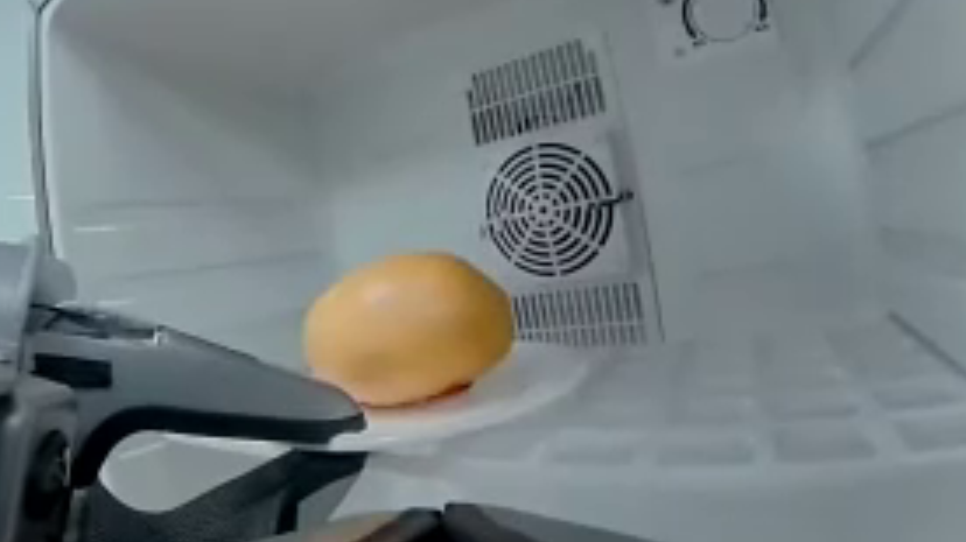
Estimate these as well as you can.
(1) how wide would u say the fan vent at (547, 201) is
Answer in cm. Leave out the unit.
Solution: 8.1
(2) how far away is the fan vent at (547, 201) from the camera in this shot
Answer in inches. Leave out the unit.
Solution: 12.5
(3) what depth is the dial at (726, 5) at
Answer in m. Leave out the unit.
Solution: 0.258
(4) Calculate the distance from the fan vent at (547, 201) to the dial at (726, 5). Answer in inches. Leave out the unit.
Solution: 6.0
